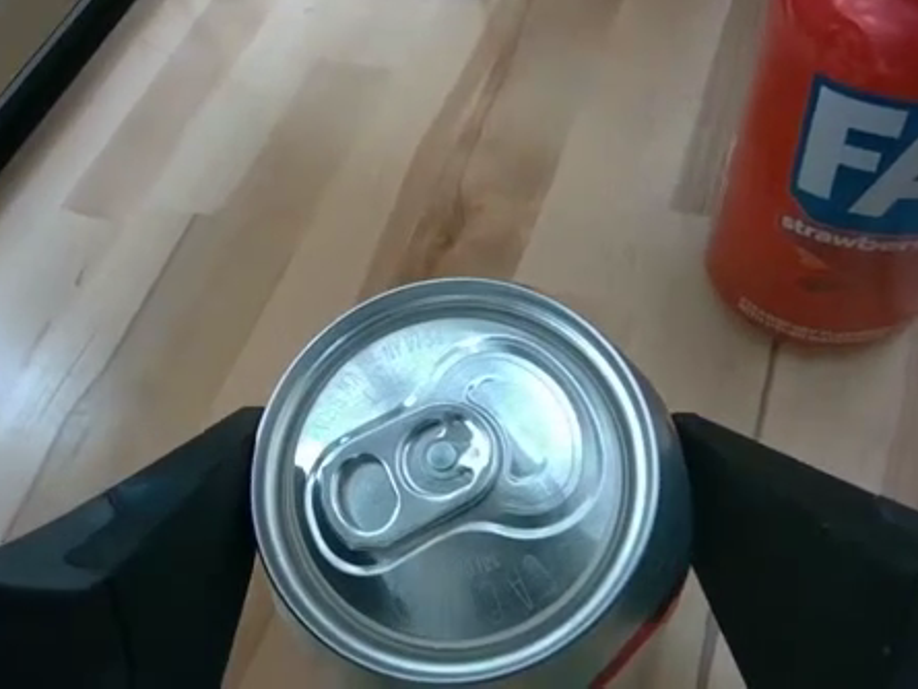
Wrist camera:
- After img = np.fliplr(img), which side of the red Fanta at column 888, row 143 is the silver-topped can at column 454, row 487 on, right or left?
A: left B: right
- B: right
- Which would a tape measure from the camera show a smaller reading for, the red Fanta at column 888, row 143 or the silver-topped can at column 454, row 487?
A: the red Fanta B: the silver-topped can
- B: the silver-topped can
- Putting the silver-topped can at column 454, row 487 and the red Fanta at column 888, row 143 in a lunchbox without changing their sideways order in the image, on which side does the silver-topped can at column 454, row 487 end up: right or left?
A: right B: left
- B: left
- A scanner reads this picture one horizontal line at a time, beginning with the top line. Which of the silver-topped can at column 454, row 487 or the red Fanta at column 888, row 143 does it reach first?
A: the red Fanta B: the silver-topped can
- A: the red Fanta
